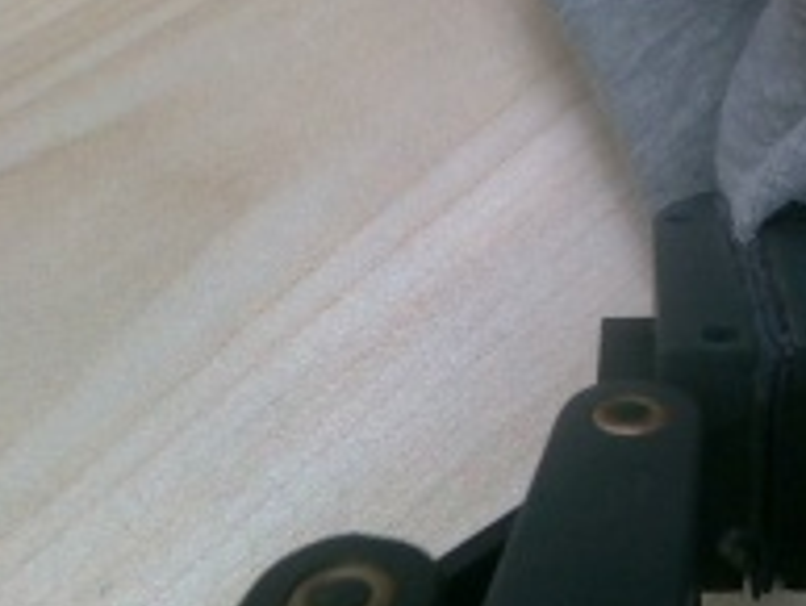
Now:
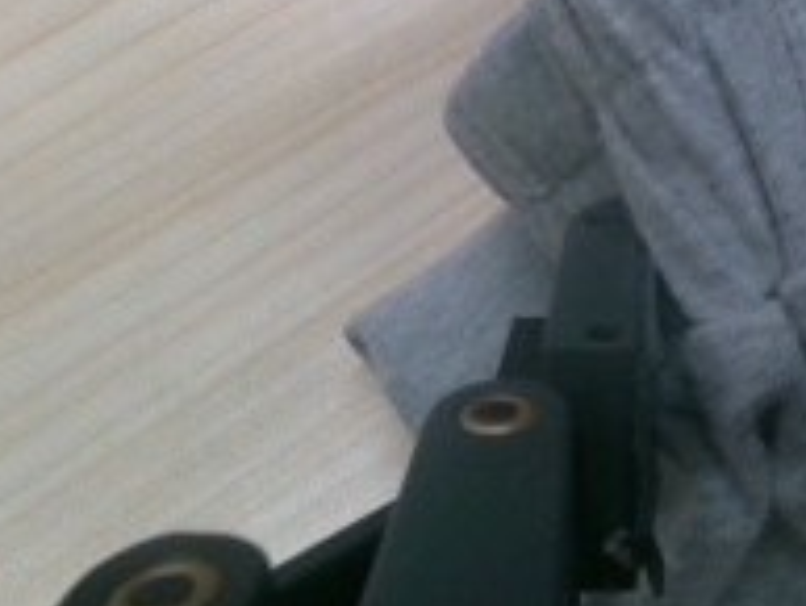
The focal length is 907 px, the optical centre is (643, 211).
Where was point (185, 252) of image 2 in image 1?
out of view
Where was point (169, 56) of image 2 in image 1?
out of view
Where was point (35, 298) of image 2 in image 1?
out of view
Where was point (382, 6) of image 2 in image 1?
out of view
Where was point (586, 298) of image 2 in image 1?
on the gripper
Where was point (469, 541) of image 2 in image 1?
on the gripper
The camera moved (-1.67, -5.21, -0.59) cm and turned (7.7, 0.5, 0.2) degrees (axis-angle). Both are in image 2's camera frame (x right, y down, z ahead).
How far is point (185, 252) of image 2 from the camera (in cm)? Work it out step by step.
Same point in image 1: out of view, so can't triangulate
Estimated depth ≈ 14.8 cm
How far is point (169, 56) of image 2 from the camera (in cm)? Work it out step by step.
Same point in image 1: out of view, so can't triangulate
Estimated depth ≈ 16.4 cm
